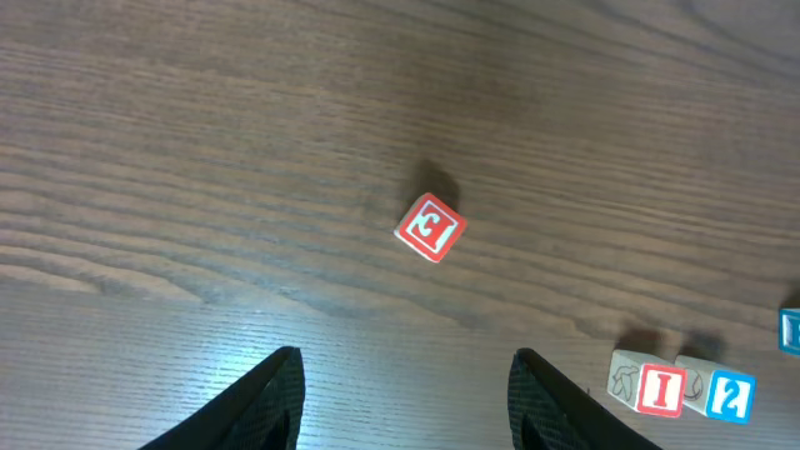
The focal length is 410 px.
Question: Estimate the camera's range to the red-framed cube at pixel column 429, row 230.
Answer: Around 23.1 cm

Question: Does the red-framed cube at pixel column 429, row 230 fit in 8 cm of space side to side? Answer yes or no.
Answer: Yes

